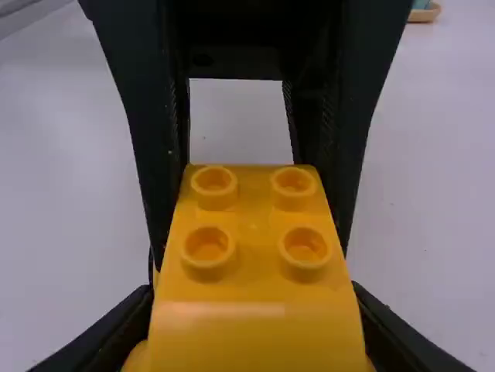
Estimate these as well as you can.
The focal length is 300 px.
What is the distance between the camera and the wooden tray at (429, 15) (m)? Around 0.377 metres.
